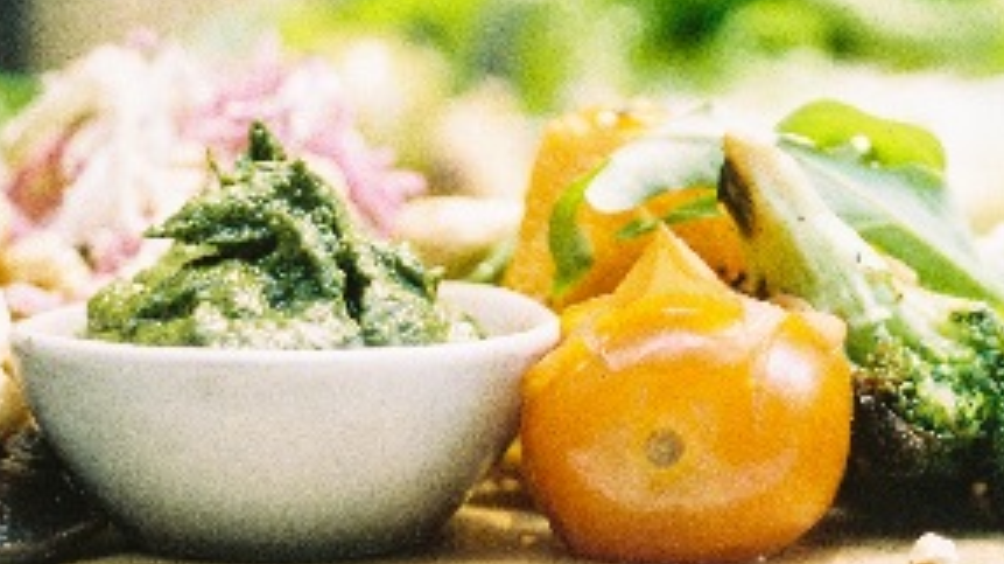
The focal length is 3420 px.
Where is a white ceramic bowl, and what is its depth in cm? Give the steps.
Position in the image: (285, 432)
Edges: (54, 439), (508, 418)
Apparent size = √((508 - 54)² + (439 - 418)²) = 454 px
Real size ≈ 6.3 cm
Depth = focal length · real size / apparent size = 3420 · 6.3 / 454 = 47.5 cm
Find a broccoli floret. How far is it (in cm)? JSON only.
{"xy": [984, 369], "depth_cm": 49.7}
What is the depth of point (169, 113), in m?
0.570
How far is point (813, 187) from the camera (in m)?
0.525
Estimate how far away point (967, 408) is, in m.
0.494
